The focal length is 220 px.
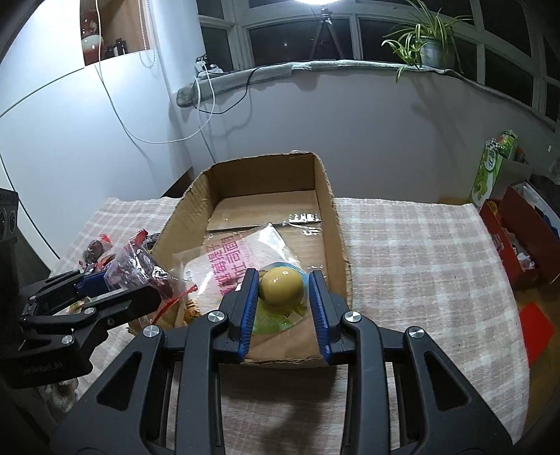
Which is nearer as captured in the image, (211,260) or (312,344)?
(312,344)

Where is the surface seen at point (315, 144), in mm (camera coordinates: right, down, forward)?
(105, -236, 630)

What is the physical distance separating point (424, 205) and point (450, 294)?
0.14 m

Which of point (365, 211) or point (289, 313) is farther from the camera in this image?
point (365, 211)

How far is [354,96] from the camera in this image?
19.80 inches

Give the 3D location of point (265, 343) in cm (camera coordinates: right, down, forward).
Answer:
(-1.3, 10.2, 15.9)

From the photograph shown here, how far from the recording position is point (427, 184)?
1.989ft

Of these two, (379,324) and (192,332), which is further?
(379,324)

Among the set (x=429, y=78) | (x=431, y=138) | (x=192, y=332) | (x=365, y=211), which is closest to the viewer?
(x=192, y=332)

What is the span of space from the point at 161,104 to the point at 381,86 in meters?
0.70

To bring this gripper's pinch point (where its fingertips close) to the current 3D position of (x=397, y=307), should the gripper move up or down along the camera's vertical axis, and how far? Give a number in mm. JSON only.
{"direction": "down", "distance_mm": 43}

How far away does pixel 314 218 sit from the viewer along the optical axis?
26.5 centimetres

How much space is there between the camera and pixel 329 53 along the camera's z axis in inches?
18.80

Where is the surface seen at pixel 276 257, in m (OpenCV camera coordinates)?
(-0.004, 0.032, 0.186)

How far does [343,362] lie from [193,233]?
23.0 cm

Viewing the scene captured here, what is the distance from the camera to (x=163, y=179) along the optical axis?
0.67m

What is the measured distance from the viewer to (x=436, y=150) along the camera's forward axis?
1.712 feet

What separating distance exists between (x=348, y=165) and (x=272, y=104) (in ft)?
0.99

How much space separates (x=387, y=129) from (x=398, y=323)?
1.847 ft

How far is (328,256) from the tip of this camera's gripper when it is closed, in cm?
9.2

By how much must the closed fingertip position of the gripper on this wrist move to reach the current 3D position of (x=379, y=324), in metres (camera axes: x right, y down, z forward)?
(0.084, 0.054, 0.028)

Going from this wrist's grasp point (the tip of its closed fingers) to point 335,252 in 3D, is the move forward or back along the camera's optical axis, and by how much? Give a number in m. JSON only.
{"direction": "forward", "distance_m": 0.049}

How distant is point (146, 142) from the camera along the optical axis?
0.56 metres

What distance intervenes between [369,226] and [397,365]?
0.20 metres

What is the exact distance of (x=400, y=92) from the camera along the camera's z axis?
1.488ft

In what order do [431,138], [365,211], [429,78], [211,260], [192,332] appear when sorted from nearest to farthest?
[192,332] → [211,260] → [365,211] → [429,78] → [431,138]

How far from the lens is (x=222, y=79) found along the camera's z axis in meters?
0.55
